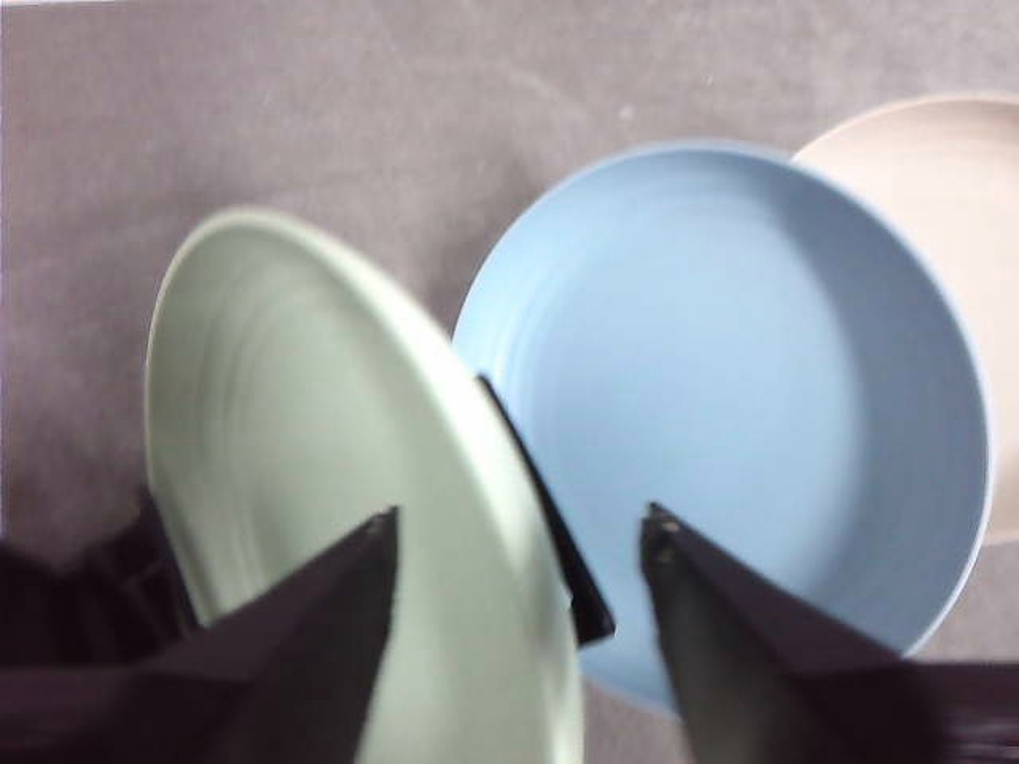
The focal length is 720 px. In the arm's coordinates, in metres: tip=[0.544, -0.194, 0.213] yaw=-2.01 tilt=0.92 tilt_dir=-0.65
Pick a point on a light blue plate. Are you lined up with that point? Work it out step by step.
Light blue plate: pixel (706, 338)
Going straight down, the gripper lands at: (517, 532)
Offset right in the image: about 0.091 m
Offset up in the image: about 0.107 m
Image right, in the arm's axes = (cos(yaw), sin(yaw)) = (cos(-2.01), sin(-2.01)) = (-0.425, -0.905)
Image up, in the arm's axes = (-sin(yaw), cos(yaw)) = (0.905, -0.425)
Move = offset right * image right + offset up * image up = 0.091 * (-0.425, -0.905) + 0.107 * (0.905, -0.425) = (0.058, -0.128) m
New position = tip + move = (0.544, -0.194) + (0.058, -0.128) = (0.602, -0.322) m
Distance to move = sqrt(0.058^2 + (-0.128)^2) = 0.141 m
Lined up (within 0.02 m)? 0.141 >= 0.02, so no
